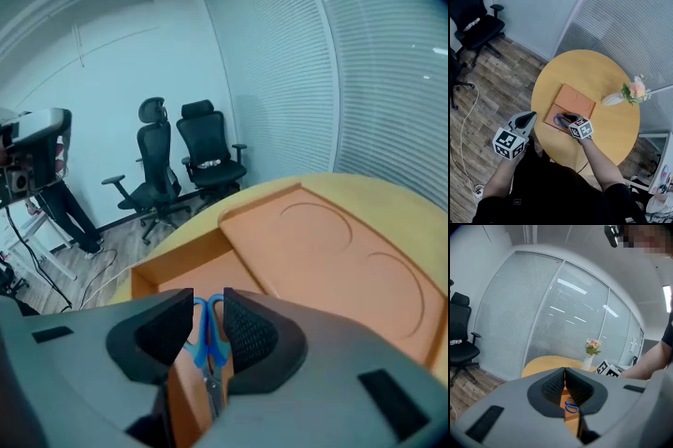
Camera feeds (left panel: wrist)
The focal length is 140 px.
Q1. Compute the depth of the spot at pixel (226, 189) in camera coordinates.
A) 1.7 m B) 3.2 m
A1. A)

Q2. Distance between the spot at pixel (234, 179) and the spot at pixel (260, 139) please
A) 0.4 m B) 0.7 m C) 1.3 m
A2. A)

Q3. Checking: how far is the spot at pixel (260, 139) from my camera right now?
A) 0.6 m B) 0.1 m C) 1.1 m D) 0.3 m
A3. C)

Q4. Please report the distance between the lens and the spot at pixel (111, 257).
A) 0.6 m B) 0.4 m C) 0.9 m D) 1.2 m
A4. D)

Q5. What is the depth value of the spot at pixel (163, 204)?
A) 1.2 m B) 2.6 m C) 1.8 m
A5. A)

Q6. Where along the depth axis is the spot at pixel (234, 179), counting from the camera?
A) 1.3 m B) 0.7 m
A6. A)

